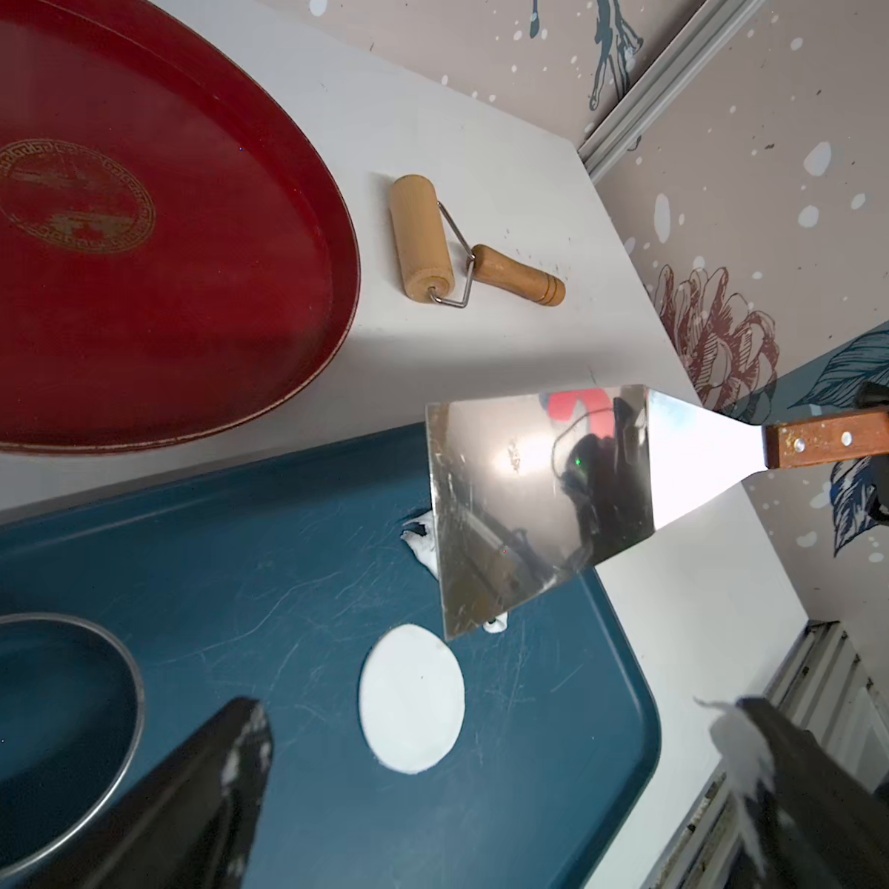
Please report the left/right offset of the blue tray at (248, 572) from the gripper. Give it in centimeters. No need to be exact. 13 cm to the left
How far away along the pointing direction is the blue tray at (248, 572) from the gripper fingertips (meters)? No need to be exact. 0.13 m
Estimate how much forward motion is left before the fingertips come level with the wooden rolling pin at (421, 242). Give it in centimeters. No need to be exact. 35 cm
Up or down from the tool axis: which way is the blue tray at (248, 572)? down
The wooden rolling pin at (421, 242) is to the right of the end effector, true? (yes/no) no
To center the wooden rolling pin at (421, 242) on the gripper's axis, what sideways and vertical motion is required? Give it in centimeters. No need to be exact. 6 cm to the left, 4 cm up
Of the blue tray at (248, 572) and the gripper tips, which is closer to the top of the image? the blue tray at (248, 572)
